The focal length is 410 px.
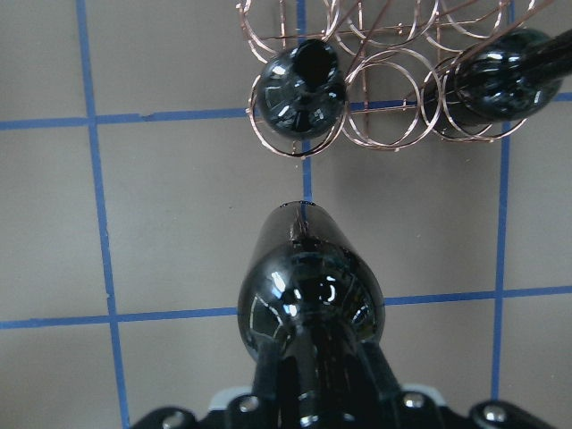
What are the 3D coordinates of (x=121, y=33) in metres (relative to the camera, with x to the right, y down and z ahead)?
(-0.188, -0.199, 0.458)

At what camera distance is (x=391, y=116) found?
0.48 m

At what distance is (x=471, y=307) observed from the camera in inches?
20.64

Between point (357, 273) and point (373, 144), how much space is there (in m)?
0.30

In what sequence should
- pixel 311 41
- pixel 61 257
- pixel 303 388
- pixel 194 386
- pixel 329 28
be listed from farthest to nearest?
pixel 194 386 > pixel 61 257 > pixel 329 28 > pixel 311 41 > pixel 303 388

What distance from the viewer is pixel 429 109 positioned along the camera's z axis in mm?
437

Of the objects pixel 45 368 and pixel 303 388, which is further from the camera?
pixel 45 368

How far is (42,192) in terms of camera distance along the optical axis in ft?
1.58

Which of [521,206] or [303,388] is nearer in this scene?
[303,388]

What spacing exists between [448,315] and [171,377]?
1.184 ft

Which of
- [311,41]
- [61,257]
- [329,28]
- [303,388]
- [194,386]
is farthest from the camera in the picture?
[194,386]

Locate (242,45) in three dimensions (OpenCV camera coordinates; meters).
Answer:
(-0.055, -0.188, 0.466)

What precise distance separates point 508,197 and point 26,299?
1.972 ft

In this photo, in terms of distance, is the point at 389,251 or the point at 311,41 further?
the point at 389,251

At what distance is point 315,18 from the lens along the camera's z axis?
46.3 cm

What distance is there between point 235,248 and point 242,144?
12.6 centimetres

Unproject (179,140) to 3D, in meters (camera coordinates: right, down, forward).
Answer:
(-0.130, -0.082, 0.479)

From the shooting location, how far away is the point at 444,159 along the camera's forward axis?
0.49 m

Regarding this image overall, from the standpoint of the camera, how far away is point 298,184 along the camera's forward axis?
0.49 meters

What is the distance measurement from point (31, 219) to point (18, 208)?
19mm

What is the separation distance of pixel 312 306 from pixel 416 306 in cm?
38.4

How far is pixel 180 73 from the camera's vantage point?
467 millimetres

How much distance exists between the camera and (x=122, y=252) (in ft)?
1.63
